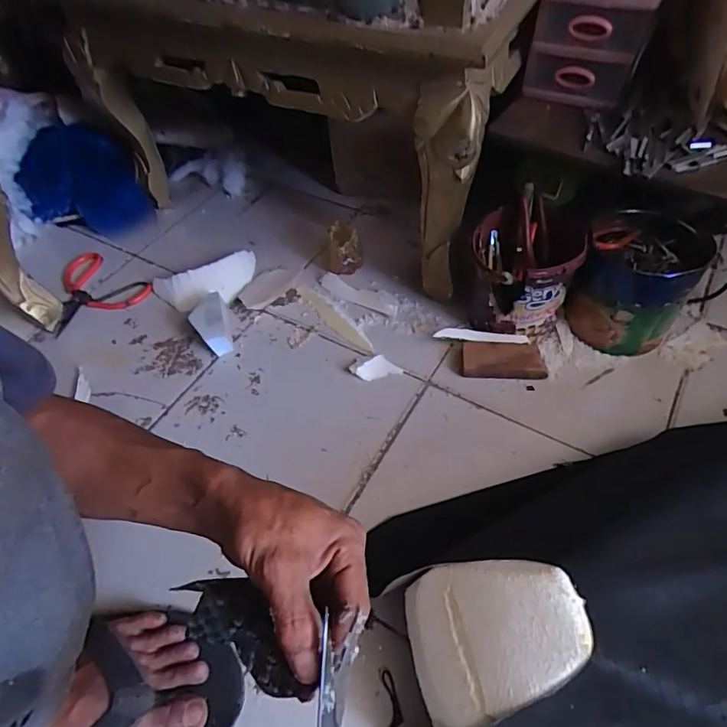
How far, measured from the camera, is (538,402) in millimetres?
672

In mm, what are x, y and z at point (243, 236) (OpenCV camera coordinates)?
(-211, -223, 888)

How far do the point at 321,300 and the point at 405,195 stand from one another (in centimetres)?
24.8

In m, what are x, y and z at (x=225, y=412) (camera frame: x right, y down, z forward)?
(-0.188, 0.067, 0.684)

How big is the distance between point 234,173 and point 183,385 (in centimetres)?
45.2

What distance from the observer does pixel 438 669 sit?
41.9 centimetres

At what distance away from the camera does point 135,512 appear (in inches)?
14.12

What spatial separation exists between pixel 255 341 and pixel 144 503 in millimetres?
423

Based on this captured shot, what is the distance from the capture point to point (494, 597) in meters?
0.41

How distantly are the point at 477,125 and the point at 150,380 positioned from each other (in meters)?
0.54

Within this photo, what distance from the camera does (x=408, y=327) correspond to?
750 millimetres

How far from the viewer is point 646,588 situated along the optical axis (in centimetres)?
39.4

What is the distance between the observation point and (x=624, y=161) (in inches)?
22.72

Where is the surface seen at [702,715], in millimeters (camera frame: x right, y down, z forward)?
(244, 254, 362)

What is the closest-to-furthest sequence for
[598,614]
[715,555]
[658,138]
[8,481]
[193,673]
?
[8,481]
[598,614]
[715,555]
[193,673]
[658,138]

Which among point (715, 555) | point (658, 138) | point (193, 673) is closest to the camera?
point (715, 555)

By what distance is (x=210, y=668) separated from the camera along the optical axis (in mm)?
495

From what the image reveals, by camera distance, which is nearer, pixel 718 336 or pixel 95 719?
pixel 95 719

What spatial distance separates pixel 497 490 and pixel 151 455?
0.40 metres

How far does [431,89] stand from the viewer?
53.4 cm

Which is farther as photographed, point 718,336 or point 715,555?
point 718,336

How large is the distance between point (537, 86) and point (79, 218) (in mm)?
785

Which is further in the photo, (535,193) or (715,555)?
(535,193)
